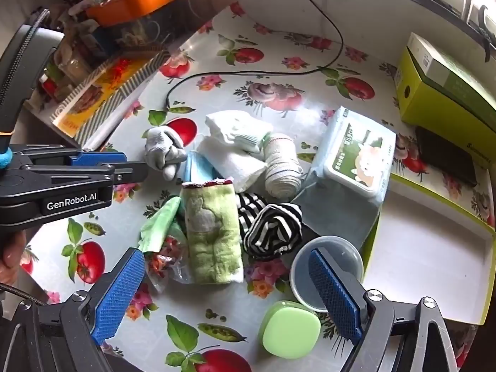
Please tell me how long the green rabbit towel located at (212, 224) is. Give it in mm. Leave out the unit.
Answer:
102
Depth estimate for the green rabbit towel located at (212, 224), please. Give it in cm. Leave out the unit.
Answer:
21.6
